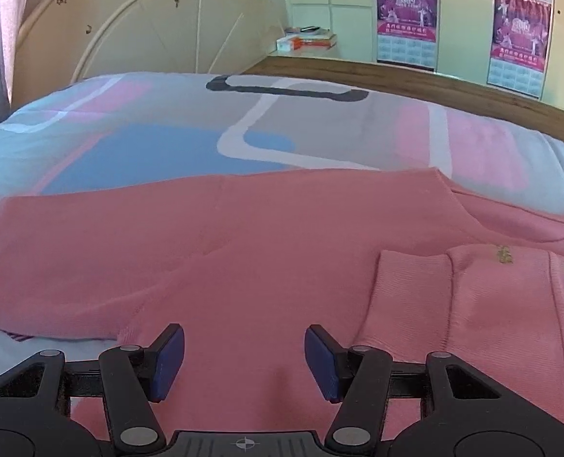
closer: the spot at x=115, y=125 or the spot at x=275, y=325 ... the spot at x=275, y=325
the spot at x=201, y=414 distance from lens ... 6.7 inches
3D distance between the spot at x=6, y=296 and the spot at x=509, y=327 ... 15.1 inches
depth at the spot at x=340, y=18 ... 83.0 inches
d_depth(the spot at x=6, y=296, the spot at x=55, y=366) ... 6.6 inches
the spot at x=509, y=327 depth (from camera) ... 7.5 inches
the spot at x=55, y=366 ↔ the spot at x=340, y=18 distance ... 100.0 inches
the spot at x=275, y=325 to the spot at x=115, y=125 straight line ... 15.5 inches
